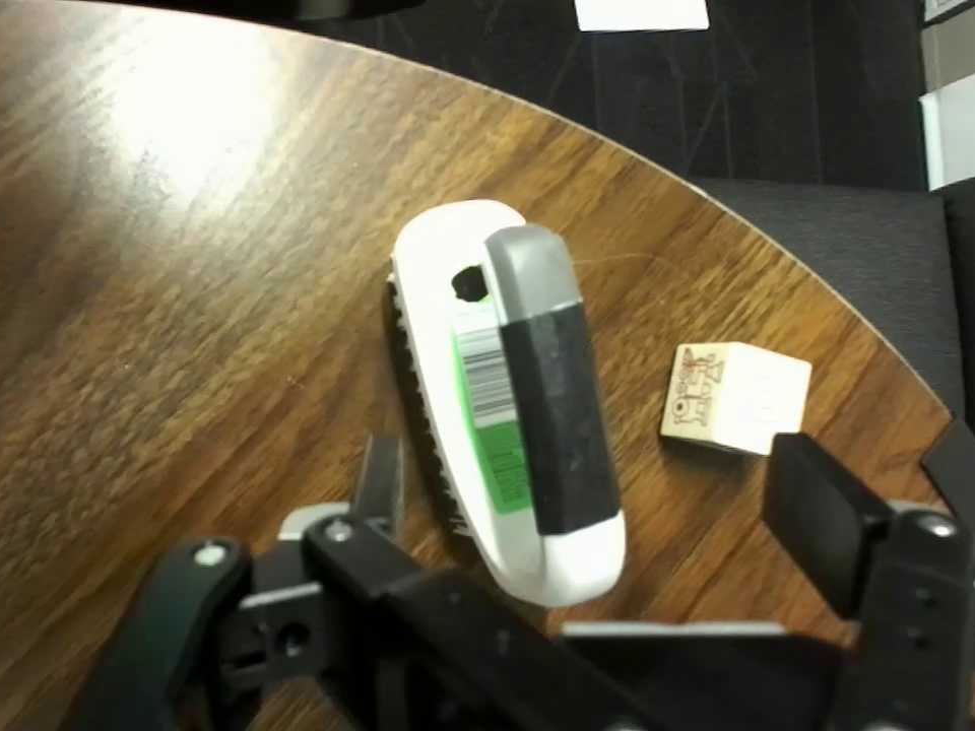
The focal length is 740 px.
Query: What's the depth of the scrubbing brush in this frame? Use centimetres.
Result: 16.5 cm
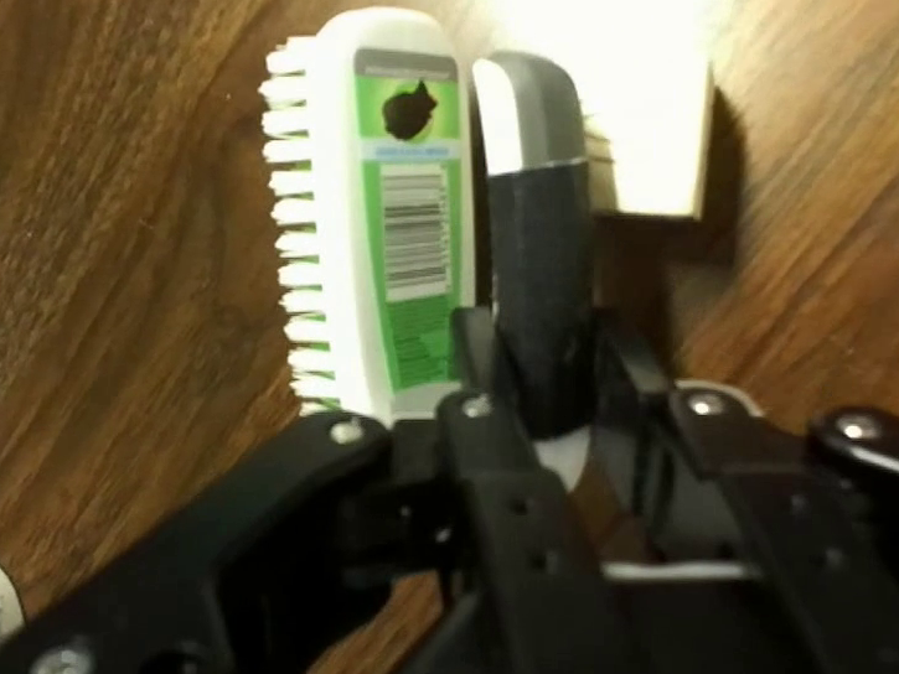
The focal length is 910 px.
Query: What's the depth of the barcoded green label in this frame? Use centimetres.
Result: 17.7 cm
